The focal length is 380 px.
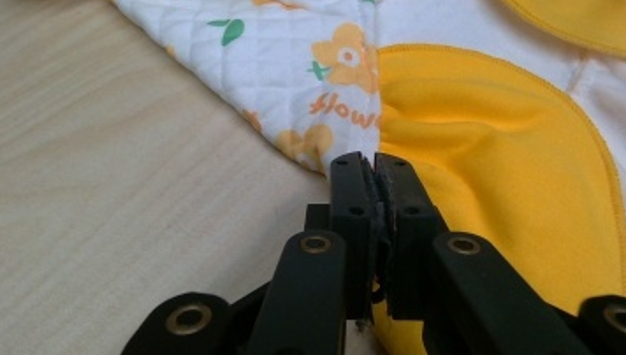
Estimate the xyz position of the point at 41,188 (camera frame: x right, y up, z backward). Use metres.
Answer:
(-0.083, -0.003, -0.121)

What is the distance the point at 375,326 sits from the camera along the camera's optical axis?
88mm

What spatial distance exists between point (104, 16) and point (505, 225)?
16.3cm

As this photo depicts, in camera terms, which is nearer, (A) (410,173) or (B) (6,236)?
(A) (410,173)

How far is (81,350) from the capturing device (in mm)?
102

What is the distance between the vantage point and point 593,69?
0.466ft

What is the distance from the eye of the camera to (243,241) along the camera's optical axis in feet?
0.379

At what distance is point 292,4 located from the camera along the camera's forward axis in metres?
0.144

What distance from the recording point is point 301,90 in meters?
0.118

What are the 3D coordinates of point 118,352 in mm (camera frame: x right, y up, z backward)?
(-50, -45, -102)

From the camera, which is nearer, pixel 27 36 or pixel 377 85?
pixel 377 85

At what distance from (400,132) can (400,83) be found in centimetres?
2.2

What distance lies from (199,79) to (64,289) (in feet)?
0.257

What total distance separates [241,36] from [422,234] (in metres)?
0.095

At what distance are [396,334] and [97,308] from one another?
79mm

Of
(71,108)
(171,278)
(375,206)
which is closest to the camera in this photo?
(375,206)

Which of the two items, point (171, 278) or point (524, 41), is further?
point (524, 41)

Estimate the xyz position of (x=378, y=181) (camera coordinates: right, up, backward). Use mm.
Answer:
(17, -1, -96)

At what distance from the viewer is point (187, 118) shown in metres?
0.134

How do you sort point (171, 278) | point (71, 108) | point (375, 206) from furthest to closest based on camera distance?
point (71, 108)
point (171, 278)
point (375, 206)

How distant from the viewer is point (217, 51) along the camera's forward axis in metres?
0.137

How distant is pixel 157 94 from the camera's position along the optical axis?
0.138 metres

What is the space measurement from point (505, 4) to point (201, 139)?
0.436 ft
